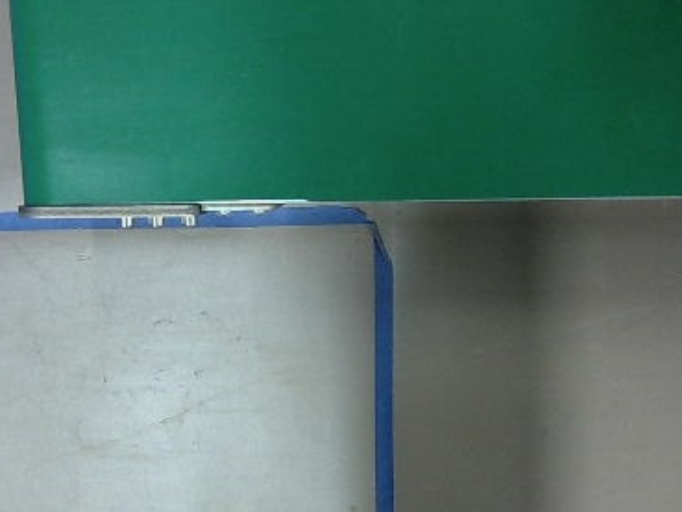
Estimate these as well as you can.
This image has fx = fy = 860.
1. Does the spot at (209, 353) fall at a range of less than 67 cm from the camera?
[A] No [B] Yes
[B] Yes
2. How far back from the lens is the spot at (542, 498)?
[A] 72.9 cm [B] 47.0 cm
[B] 47.0 cm
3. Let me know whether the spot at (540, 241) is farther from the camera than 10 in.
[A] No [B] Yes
[B] Yes
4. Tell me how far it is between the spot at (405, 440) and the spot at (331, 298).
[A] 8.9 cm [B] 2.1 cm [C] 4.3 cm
[A] 8.9 cm
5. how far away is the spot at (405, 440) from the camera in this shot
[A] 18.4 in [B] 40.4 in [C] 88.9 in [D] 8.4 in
[A] 18.4 in
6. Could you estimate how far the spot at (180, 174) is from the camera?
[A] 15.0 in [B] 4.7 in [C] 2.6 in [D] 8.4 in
[A] 15.0 in
